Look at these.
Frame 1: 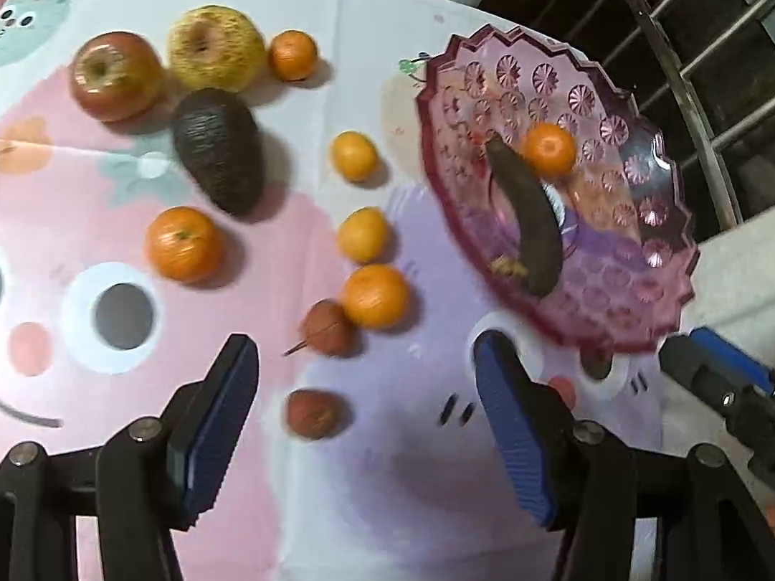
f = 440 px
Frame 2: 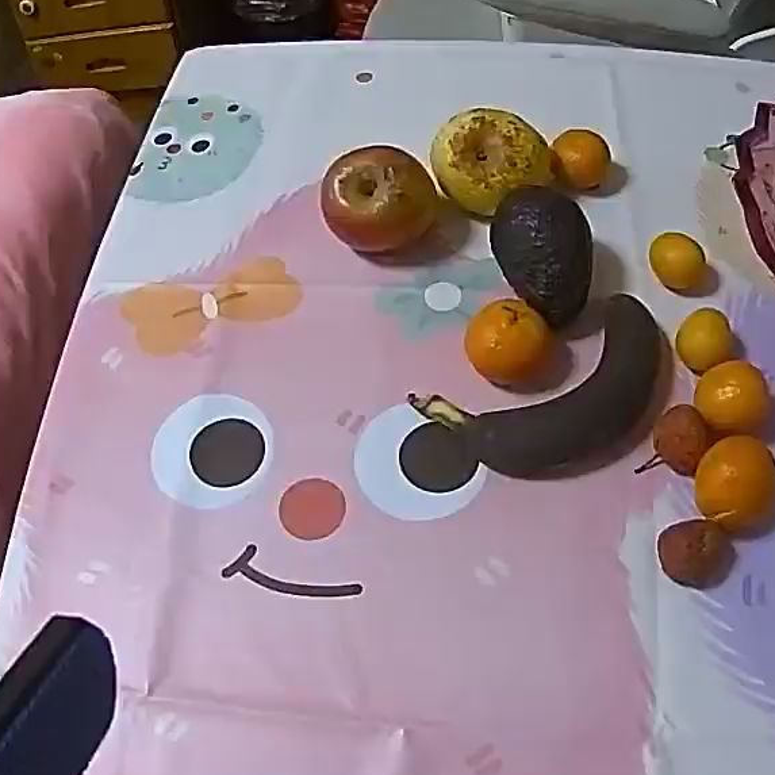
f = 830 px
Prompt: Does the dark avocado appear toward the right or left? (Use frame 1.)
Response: left

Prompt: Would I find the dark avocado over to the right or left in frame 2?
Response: right

